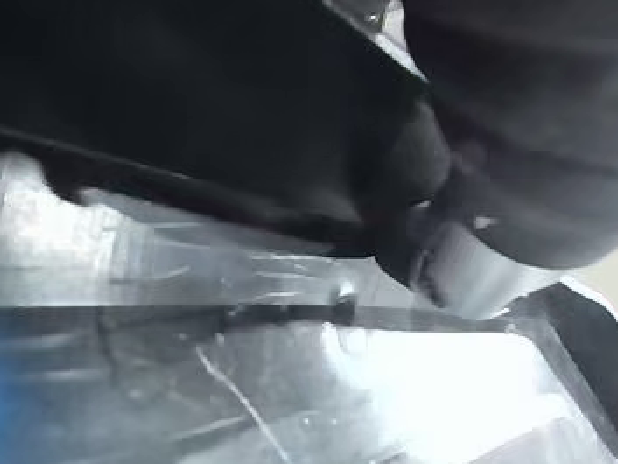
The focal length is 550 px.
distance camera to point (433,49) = 8.1 cm
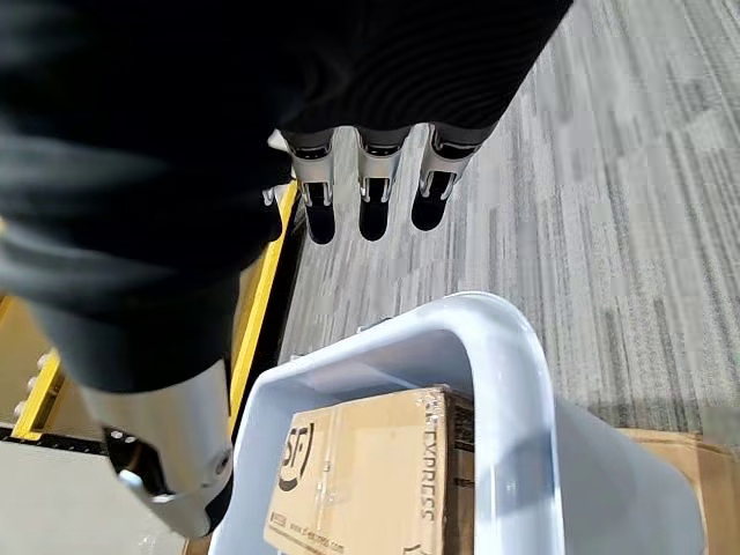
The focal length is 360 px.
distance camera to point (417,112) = 8.3 cm
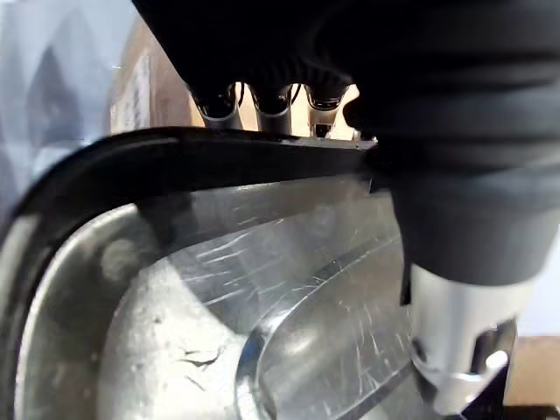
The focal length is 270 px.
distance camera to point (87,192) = 7.8 cm
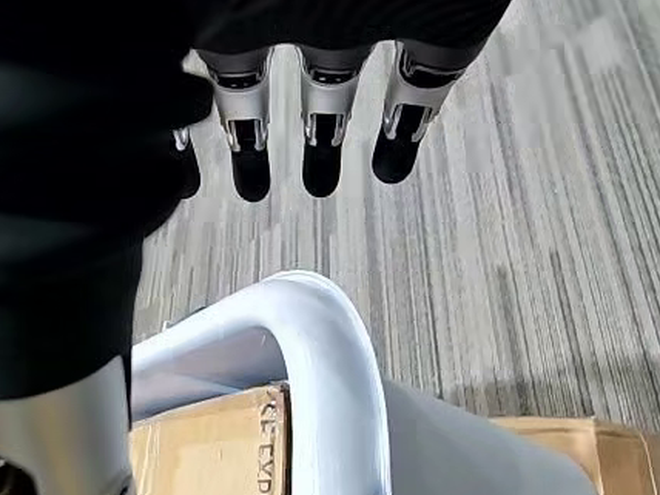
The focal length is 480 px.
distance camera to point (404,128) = 15.4 cm
